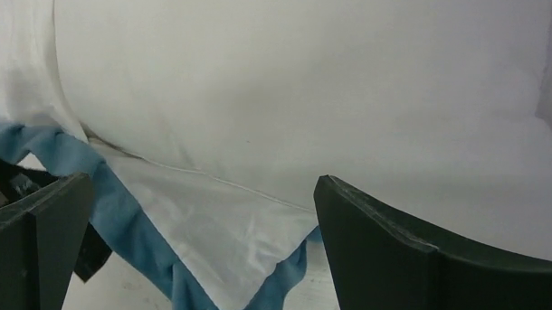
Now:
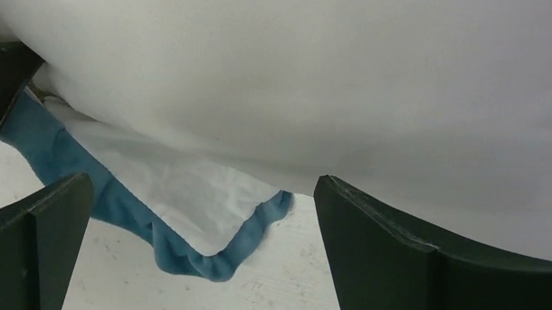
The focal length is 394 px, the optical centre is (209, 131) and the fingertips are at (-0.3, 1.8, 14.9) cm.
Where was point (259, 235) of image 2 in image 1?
[279, 302]
